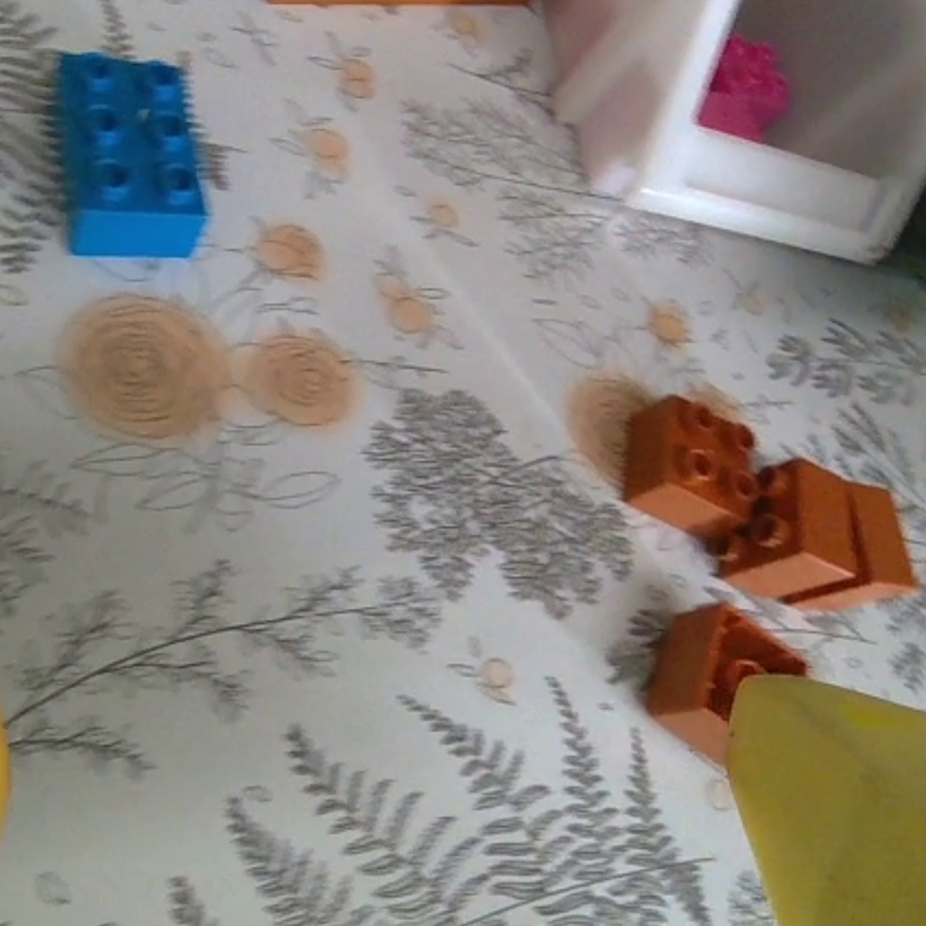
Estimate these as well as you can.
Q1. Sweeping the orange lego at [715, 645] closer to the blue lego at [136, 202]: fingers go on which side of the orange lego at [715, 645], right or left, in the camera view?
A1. right

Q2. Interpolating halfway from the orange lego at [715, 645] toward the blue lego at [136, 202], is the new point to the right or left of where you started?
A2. left

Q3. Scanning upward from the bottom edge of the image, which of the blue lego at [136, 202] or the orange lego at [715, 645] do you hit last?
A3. the blue lego

